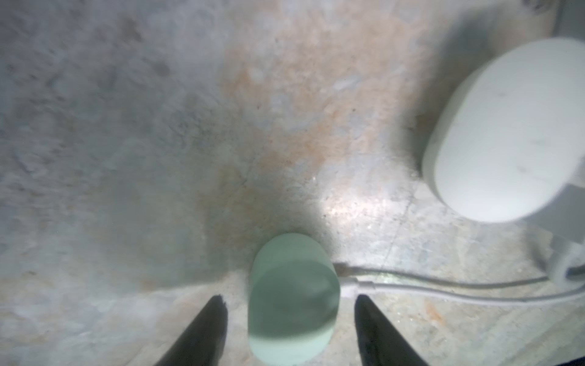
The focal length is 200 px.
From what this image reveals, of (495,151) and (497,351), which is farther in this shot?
(497,351)

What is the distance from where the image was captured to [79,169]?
0.084 m

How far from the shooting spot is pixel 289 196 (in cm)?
9.9

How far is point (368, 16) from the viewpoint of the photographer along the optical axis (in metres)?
0.078

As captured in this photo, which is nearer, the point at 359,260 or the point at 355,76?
the point at 355,76

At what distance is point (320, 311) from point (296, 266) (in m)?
0.020

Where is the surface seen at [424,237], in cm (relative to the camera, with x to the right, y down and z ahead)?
(7.8, 2.7, 11.6)

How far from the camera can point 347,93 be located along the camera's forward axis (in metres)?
0.086

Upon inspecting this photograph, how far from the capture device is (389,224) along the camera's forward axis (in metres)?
0.111

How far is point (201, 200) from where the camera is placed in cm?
9.4

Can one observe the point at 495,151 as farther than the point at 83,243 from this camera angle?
No

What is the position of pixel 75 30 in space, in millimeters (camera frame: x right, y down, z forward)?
(-73, -50, 70)

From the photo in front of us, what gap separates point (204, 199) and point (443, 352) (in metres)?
0.203

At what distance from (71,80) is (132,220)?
0.179ft

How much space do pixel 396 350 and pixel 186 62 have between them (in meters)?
0.116

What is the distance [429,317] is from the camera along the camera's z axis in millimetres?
140

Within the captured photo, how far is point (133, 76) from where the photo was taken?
0.076 metres

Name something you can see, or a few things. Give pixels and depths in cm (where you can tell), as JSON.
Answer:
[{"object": "white pod", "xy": [506, 133], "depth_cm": 6.7}, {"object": "mint green headset case", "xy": [291, 269], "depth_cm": 8.4}, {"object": "white cable", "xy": [357, 285]}]
